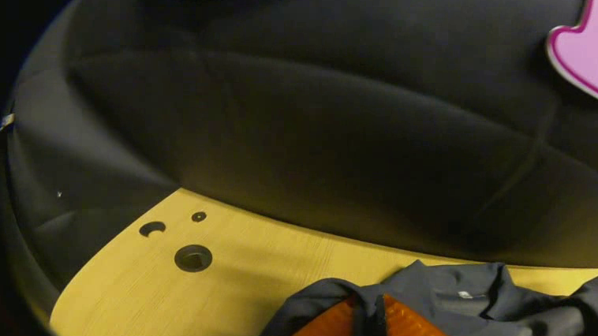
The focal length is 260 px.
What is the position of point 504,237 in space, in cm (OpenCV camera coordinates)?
(25.7, 10.1, 23.2)

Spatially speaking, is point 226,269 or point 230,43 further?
point 226,269

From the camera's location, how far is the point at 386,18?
0.482ft

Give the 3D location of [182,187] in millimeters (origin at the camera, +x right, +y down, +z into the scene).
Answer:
(-204, 33, 403)

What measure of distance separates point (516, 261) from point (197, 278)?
1.546 feet

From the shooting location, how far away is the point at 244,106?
0.241m

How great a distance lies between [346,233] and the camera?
331 millimetres

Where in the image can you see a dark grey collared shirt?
[498,319]

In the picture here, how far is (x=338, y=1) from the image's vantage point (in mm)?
151

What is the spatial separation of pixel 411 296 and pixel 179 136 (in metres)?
0.360

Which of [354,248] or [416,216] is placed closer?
[416,216]

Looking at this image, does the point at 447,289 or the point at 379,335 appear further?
the point at 447,289

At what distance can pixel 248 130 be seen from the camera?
10.20 inches

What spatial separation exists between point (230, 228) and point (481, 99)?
0.369 meters

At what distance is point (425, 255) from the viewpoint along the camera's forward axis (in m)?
0.315

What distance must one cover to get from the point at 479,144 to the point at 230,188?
304 mm

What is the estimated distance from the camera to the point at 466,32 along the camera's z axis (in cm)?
12.8

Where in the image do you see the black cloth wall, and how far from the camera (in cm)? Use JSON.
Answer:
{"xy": [341, 130], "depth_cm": 22.1}

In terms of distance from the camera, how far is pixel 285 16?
0.559 ft

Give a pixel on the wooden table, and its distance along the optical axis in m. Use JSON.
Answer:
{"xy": [182, 319], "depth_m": 0.217}

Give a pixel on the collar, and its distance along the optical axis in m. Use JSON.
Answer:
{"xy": [471, 293], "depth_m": 0.238}
